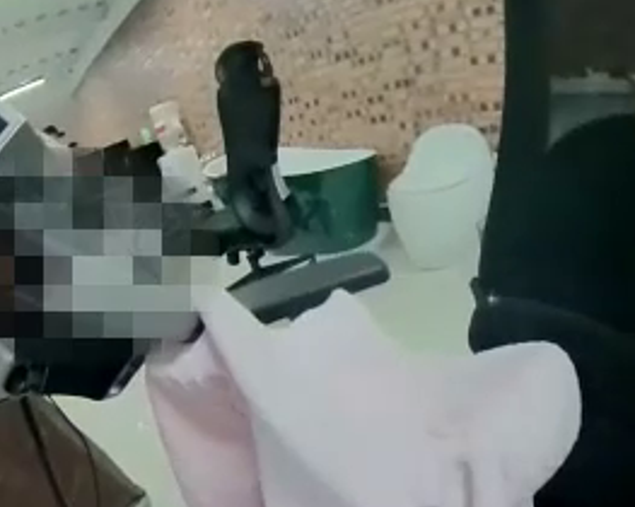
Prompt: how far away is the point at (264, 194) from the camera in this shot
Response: 1.67 metres

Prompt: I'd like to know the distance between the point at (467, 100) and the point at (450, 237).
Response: 0.83 metres

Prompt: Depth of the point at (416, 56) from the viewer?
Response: 1.95 metres

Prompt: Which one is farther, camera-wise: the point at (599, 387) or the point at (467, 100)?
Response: The point at (467, 100)

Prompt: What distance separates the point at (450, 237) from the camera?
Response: 1.59 metres

